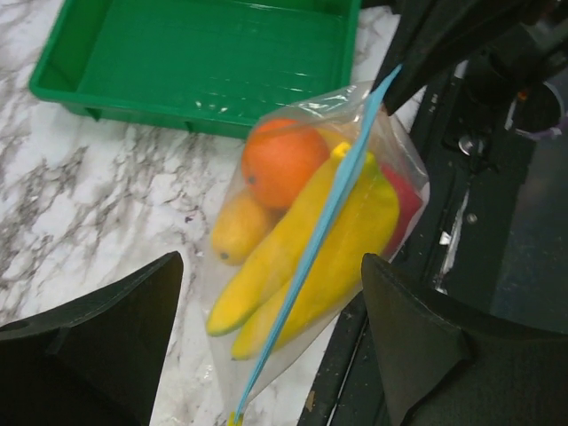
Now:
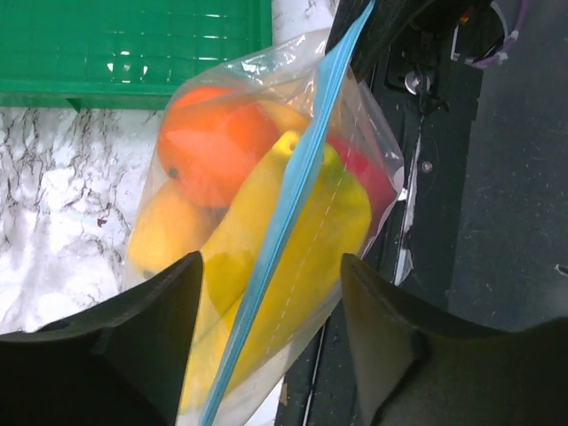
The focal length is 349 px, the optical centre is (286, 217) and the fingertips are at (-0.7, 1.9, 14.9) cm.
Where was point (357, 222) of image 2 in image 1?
[386, 213]
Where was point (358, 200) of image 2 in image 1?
[388, 194]
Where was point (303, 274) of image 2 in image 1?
[343, 252]
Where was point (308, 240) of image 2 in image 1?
[348, 224]
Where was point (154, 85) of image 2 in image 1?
[250, 119]
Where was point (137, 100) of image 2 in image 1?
[234, 129]
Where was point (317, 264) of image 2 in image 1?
[354, 244]
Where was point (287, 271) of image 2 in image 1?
[331, 250]
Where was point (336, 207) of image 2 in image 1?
[372, 197]
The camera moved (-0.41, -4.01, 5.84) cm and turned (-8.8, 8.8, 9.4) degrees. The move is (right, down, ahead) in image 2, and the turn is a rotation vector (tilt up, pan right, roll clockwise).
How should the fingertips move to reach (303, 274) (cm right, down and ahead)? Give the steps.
Match in image 1: (343, 252)
Lens distortion: small
With the camera's turn undone = (343, 252) rotated by (8.8, -8.8, -9.4) degrees = (289, 193)
Disparity in y = 193 - 274 = -81 px
Pixels from centre = 193 - 217 = -24 px
Depth = (focal length × move down - pixels from centre × move ahead) / disparity = (349 × (-4.01) - (-24) × 5.84) / (-81) = (-1399.49 - (-140.16)) / (-81) = -1259.33 / (-81) = 15.5 cm
Right of the camera = (x - centre x) × depth / focal length = (303 - 286) × 15.5 / 349 = 0.8 cm
Down from the camera = (y - centre y) × depth / focal length = (274 - 217) × 15.5 / 349 = 2.5 cm
Offset = (right, down, depth) - fingertips = (0.8, 2.5, 15.5) - (-0.7, 1.9, 14.9) = (1.5, 0.6, 0.6) cm
If I closed now, would that point be between the fingertips? yes
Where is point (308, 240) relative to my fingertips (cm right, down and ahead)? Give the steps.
Match in image 1: (348, 224)
Lens distortion: small
With the camera's turn undone = (348, 224) rotated by (8.8, -8.8, -9.4) degrees = (290, 165)
Disparity in y = 165 - 240 = -75 px
Pixels from centre = 165 - 217 = -52 px
Depth = (focal length × move down - pixels from centre × move ahead) / disparity = (349 × (-4.01) - (-52) × 5.84) / (-75) = (-1399.49 - (-303.68)) / (-75) = -1095.81 / (-75) = 14.6 cm
Right of the camera = (x - centre x) × depth / focal length = (308 - 286) × 14.6 / 349 = 0.9 cm
Down from the camera = (y - centre y) × depth / focal length = (240 - 217) × 14.6 / 349 = 1.0 cm
Offset = (right, down, depth) - fingertips = (0.9, 1.0, 14.6) - (-0.7, 1.9, 14.9) = (1.6, -0.9, -0.3) cm
If I closed now, would that point be between the fingertips? maybe
